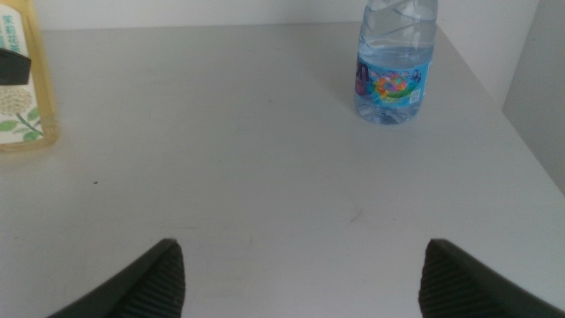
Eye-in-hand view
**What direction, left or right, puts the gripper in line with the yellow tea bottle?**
It's left for the yellow tea bottle.

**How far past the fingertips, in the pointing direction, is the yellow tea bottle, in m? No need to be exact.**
About 0.22 metres along the axis.

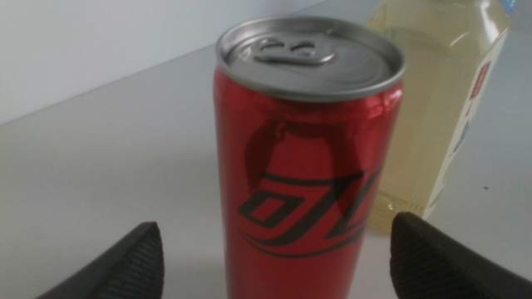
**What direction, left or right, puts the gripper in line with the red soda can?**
It's right for the red soda can.

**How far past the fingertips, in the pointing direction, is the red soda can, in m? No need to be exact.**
About 0.03 metres along the axis.

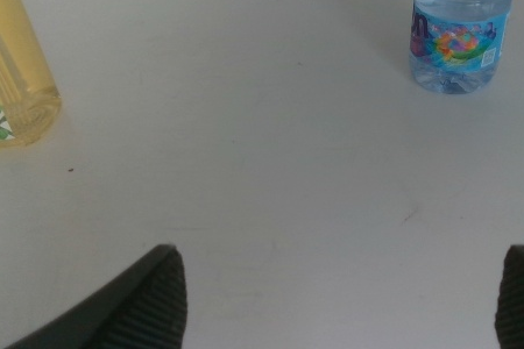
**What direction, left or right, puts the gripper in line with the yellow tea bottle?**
It's left for the yellow tea bottle.

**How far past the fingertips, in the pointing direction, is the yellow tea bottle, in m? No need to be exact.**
About 0.22 metres along the axis.

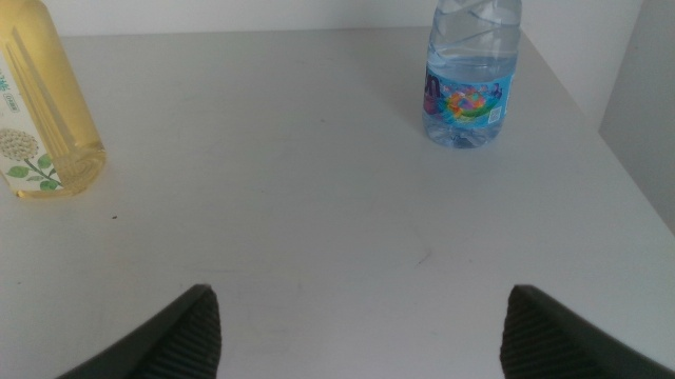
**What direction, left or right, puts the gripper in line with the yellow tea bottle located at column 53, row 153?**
It's left for the yellow tea bottle.

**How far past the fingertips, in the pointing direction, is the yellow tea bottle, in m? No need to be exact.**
About 0.22 metres along the axis.

